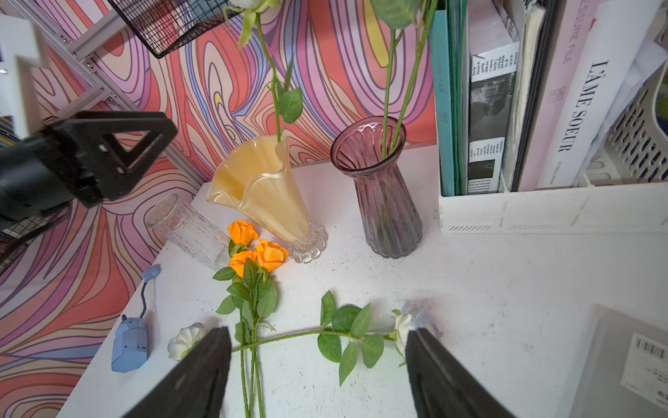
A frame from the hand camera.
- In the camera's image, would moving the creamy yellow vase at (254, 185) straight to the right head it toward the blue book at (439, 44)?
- yes
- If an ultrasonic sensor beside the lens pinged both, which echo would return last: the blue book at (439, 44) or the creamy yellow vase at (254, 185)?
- the creamy yellow vase
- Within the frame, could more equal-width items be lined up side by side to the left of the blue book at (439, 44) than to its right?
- yes
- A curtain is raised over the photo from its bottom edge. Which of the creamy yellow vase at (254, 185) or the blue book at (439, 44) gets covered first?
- the creamy yellow vase
